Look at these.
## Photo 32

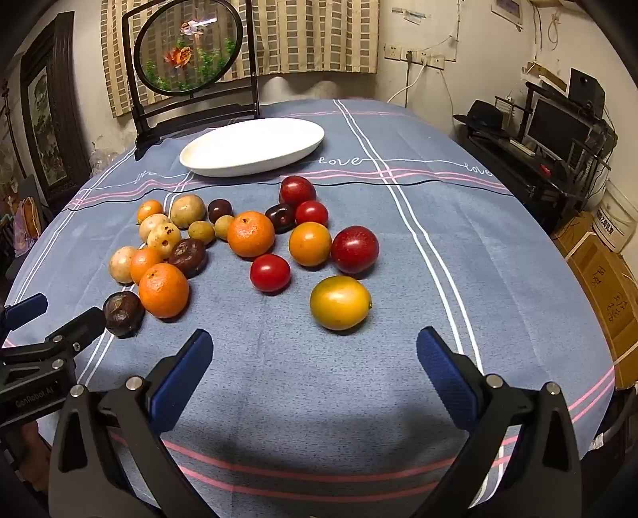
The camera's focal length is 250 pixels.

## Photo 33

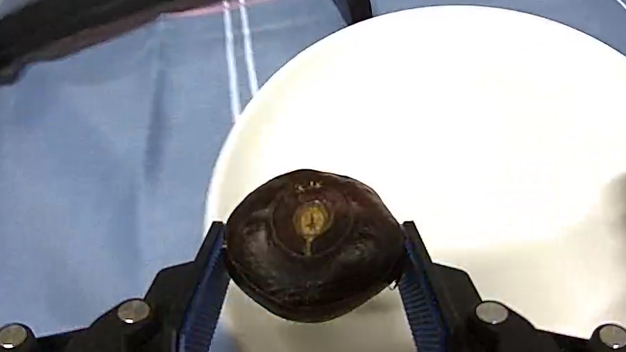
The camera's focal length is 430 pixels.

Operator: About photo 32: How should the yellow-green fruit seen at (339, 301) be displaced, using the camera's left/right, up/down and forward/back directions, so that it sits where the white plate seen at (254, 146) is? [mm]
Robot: left: 132 mm, up: 240 mm, forward: 260 mm
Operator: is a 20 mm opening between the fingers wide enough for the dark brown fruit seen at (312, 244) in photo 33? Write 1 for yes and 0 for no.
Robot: 0
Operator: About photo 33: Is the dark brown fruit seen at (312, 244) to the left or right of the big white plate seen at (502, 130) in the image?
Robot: left
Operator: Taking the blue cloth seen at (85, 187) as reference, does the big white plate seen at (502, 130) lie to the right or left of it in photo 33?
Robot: right
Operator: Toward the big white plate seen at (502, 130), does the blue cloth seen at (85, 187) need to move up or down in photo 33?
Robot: up
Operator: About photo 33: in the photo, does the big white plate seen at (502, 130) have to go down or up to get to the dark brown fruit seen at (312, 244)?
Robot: down
